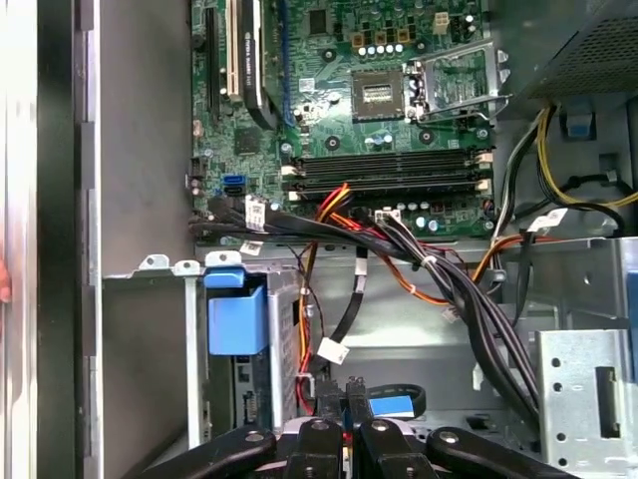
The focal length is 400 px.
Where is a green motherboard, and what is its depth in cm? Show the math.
Location: (351, 95)
Edge pixels: (193, 120), (485, 120)
Apparent span = 485 - 193 = 292 px
True span ≈ 23.7 cm
Depth = focal length × true span / apparent span = 400 × 23.7 / 292 = 32.5 cm
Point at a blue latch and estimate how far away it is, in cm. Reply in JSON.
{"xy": [237, 318], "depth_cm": 18.1}
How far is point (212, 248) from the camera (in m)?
0.33
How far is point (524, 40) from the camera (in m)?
0.26
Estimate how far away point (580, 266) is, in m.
0.19
